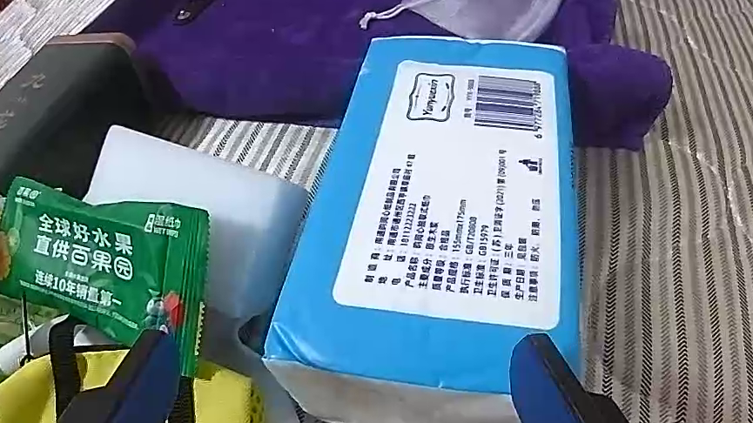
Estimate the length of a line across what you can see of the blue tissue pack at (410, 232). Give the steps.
Actual size ≈ 8.5 cm
Edge pixels: (306, 222), (578, 250)
Size in the image = √((578 - 306)² + (250 - 222)²) = 273 px
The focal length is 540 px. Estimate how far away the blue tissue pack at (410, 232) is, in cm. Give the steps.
Depth = focal length × actual size / size in the image = 540 × 8.5 / 273 = 16.8 cm
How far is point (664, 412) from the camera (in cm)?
16.4
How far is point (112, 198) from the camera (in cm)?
18.9
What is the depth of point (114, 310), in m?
0.181
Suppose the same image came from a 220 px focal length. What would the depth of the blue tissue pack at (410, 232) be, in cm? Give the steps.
Depth = focal length × actual size / size in the image = 220 × 8.5 / 273 = 6.8 cm
